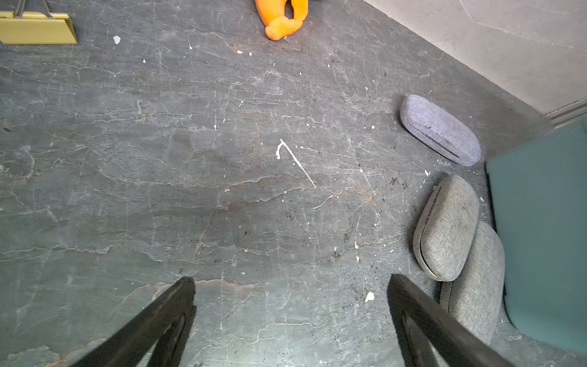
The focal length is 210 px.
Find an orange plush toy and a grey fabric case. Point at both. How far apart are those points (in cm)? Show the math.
Orange plush toy: at (280, 26), depth ≈ 28.8 cm
Grey fabric case: at (431, 124), depth ≈ 31.3 cm
Difference across the image ≈ 26.0 cm
Depth difference = 31.3 - 28.8 = 2.5 cm
Total distance = √(difference across the image² + depth difference²) = √(26.0² + 2.5²) = 26.1 cm
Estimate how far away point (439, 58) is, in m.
0.47
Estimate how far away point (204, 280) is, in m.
0.18
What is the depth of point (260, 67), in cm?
27.8
